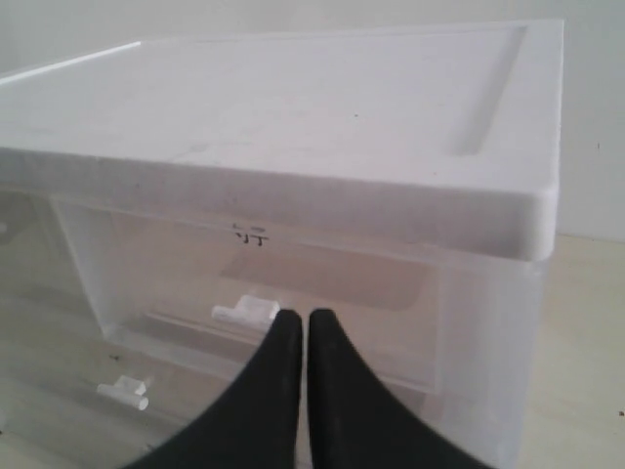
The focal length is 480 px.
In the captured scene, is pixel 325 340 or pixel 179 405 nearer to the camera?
pixel 325 340

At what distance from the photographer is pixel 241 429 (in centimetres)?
6.8

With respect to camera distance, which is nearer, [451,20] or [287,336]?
[287,336]

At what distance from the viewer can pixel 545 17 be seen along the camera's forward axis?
0.441 m

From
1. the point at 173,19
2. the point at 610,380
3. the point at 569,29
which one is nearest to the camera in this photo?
the point at 610,380

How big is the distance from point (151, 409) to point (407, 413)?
1.127 ft

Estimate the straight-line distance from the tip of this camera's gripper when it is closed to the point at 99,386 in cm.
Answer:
32.5

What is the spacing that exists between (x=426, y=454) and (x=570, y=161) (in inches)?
19.61

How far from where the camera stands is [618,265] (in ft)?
1.540

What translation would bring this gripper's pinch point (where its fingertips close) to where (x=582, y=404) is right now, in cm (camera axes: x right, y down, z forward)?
(18.8, 9.8, 21.6)

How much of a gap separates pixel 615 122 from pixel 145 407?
1.569 feet

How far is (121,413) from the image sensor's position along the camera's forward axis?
0.365 meters

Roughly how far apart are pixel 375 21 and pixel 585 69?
0.208m

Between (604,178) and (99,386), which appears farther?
(604,178)

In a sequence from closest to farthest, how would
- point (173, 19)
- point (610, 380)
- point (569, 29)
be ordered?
point (610, 380)
point (569, 29)
point (173, 19)

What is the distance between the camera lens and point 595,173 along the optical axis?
0.482 m

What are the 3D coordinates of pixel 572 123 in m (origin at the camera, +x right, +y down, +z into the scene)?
(0.253, -0.089, 0.470)

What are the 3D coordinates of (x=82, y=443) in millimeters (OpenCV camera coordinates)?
(-162, 162, 345)

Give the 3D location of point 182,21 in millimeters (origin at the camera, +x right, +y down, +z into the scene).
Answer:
(-165, -247, 620)

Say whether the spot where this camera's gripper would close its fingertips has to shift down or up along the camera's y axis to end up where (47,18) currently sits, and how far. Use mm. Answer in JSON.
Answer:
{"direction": "up", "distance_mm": 327}

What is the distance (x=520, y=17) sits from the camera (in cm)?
45.0

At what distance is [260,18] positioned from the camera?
568mm

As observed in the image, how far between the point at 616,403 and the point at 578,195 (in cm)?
23.2

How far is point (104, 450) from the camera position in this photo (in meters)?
0.338

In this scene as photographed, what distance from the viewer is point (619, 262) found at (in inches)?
18.66

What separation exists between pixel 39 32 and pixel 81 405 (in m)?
0.616

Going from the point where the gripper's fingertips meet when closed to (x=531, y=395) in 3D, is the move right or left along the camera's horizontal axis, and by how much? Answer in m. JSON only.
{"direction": "right", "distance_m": 0.158}
